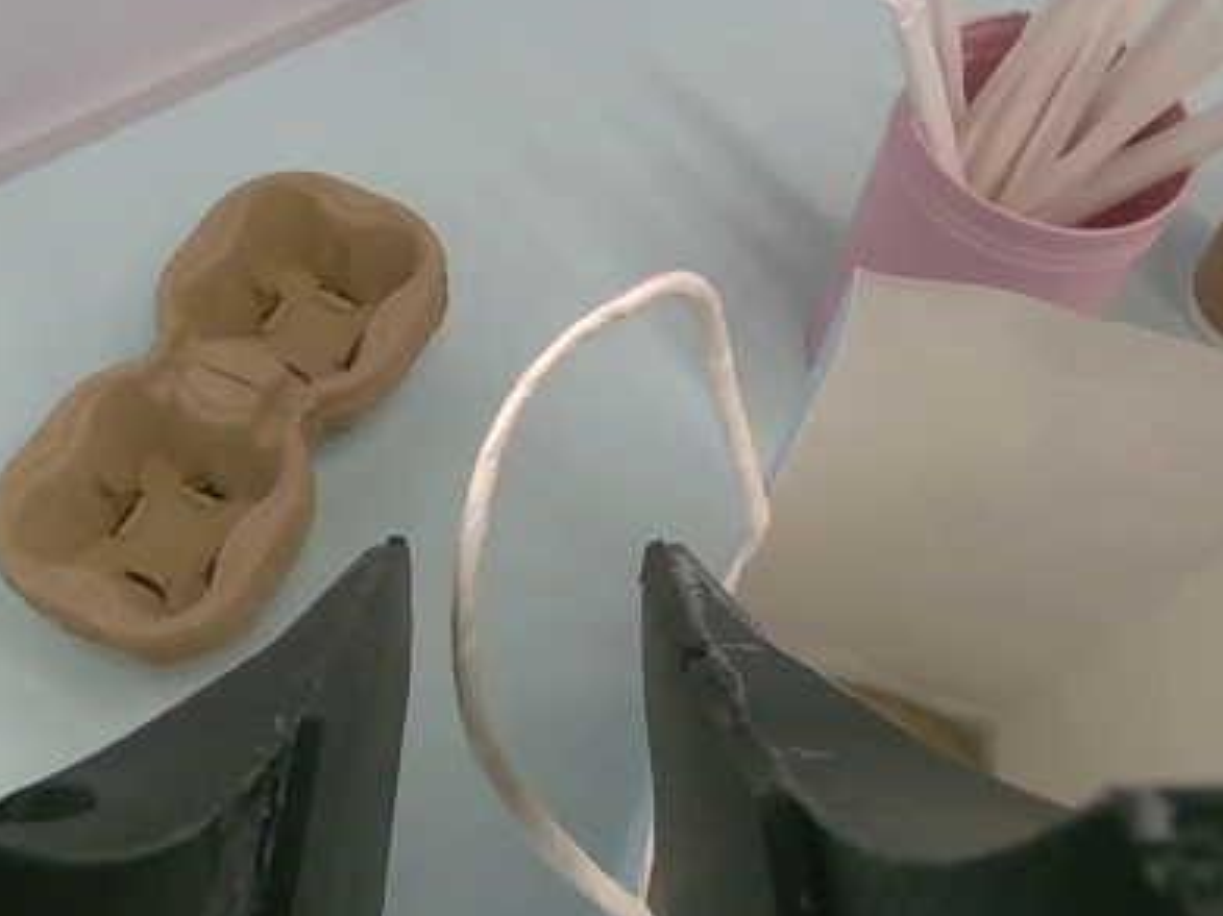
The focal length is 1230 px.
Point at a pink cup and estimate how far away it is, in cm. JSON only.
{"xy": [924, 226], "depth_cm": 43.8}
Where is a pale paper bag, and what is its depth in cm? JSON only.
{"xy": [1093, 539], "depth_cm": 31.0}
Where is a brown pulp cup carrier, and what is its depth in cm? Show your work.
Location: (154, 508)
Edge pixels: (66, 627), (385, 202)
Apparent size = √((385 - 66)² + (627 - 202)²) = 531 px
Actual size ≈ 21.3 cm
Depth = focal length · actual size / apparent size = 1230 · 21.3 / 531 = 49.3 cm
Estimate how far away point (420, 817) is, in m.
0.450
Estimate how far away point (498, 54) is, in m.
0.654
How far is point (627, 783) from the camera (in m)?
0.459
